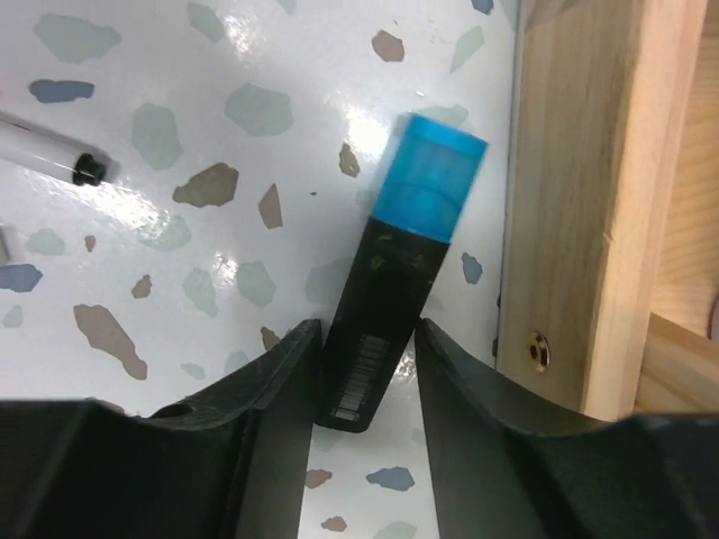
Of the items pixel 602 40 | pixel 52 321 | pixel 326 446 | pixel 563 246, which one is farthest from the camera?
pixel 326 446

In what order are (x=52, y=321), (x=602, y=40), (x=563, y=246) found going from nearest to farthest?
(x=602, y=40) < (x=563, y=246) < (x=52, y=321)

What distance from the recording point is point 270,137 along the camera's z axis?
133mm

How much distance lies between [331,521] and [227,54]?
0.564ft

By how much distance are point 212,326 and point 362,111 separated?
0.084 meters

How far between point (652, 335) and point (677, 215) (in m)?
0.067

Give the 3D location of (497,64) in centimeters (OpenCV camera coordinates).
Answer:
(4.0, -6.6, 13.7)

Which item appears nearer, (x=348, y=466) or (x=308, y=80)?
(x=308, y=80)

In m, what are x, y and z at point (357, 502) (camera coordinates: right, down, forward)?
(-0.004, 0.090, 0.176)

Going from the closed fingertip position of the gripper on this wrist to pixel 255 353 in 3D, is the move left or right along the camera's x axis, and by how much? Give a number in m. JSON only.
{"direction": "left", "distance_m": 0.037}

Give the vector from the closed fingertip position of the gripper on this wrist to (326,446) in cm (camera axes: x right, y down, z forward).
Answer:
(-1.4, 4.6, 1.7)

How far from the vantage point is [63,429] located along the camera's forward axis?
3.3cm

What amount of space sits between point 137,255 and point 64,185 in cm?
2.8

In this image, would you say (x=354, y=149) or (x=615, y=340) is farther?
(x=354, y=149)

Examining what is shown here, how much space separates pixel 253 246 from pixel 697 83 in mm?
153

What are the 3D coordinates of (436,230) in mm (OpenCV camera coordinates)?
(19, -13, 126)

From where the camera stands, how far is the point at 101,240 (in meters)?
0.134

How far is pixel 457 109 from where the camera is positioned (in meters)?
0.139

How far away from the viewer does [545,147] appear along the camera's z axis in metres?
0.124

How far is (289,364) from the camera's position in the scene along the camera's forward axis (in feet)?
0.334

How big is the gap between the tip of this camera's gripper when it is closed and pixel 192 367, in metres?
0.060

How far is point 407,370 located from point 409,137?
0.273 ft

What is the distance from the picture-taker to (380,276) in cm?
13.0

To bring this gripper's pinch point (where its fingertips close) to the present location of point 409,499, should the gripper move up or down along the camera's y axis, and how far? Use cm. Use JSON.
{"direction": "down", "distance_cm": 7.3}

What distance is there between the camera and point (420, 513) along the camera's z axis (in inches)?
7.17

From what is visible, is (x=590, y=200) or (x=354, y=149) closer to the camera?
(x=590, y=200)

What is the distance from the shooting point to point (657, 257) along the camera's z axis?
10.3 cm
